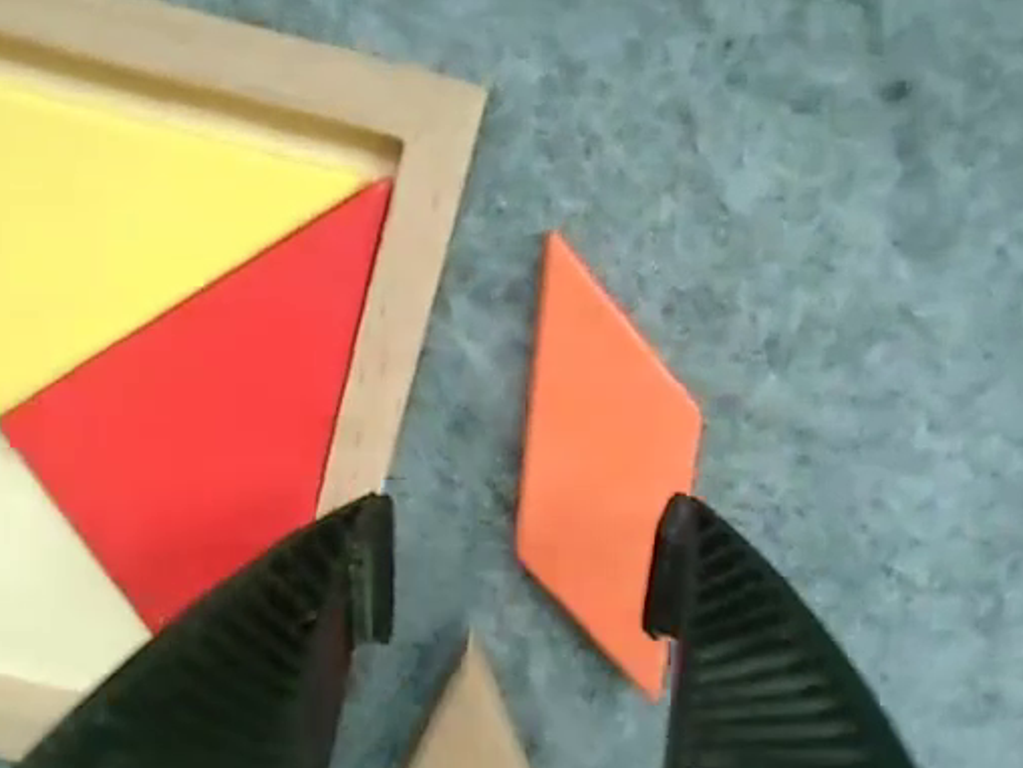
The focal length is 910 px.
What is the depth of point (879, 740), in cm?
8.1
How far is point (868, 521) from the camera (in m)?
0.143
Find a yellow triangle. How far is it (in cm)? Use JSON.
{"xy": [29, 220], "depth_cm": 12.6}
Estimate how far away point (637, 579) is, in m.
0.137
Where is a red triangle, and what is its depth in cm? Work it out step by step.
Location: (180, 446)
Edges: (190, 299), (317, 490)
Apparent size = sqrt((317 - 190)^2 + (490 - 299)^2) = 229 px
Real size: about 3.3 cm
Depth = focal length * real size / apparent size = 910 * 3.3 / 229 = 13.1 cm
